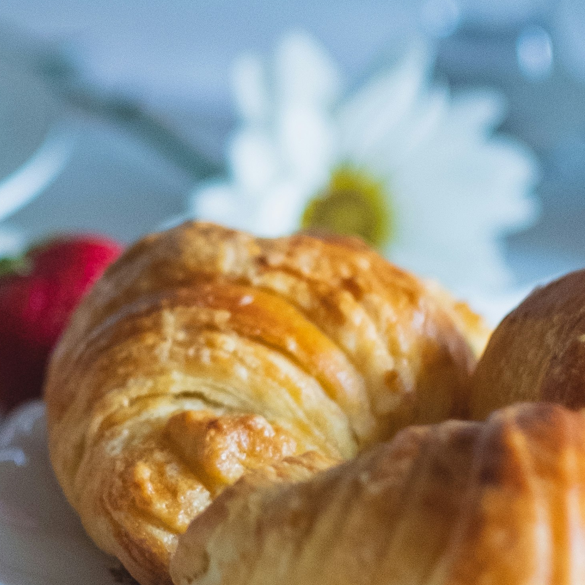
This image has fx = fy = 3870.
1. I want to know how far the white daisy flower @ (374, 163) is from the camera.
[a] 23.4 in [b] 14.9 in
[a] 23.4 in
